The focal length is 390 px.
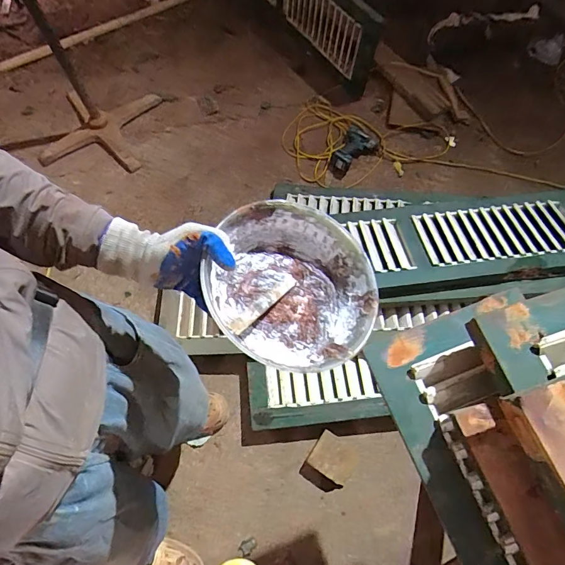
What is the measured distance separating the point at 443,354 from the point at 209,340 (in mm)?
777

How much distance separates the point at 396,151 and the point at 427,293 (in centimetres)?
72.4

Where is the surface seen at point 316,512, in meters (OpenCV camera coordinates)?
(0.100, 0.668, 1.124)

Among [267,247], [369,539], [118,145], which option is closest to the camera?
[267,247]

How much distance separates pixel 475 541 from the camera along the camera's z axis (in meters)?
0.512

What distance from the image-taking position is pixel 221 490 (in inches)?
45.59

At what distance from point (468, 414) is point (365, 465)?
2.457 feet

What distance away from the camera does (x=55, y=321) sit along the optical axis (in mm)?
397

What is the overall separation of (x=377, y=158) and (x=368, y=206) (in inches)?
10.04

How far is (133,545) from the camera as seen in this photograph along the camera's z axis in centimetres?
62.7

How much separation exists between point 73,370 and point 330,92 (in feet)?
5.072

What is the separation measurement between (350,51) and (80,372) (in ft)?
5.723

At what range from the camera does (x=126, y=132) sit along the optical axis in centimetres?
155.2

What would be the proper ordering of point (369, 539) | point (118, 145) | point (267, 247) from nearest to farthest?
1. point (267, 247)
2. point (369, 539)
3. point (118, 145)

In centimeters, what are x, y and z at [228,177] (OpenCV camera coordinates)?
(-21.5, -42.0, 155.0)

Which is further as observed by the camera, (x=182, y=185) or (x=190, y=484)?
(x=182, y=185)

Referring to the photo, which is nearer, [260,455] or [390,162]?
[260,455]

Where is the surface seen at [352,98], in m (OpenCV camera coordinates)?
(0.282, -0.739, 1.555)

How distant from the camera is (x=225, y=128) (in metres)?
1.618

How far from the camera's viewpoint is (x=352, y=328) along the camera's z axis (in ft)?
1.557

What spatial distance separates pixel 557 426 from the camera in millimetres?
427

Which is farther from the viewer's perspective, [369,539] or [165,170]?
[165,170]

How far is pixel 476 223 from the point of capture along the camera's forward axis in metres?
1.363
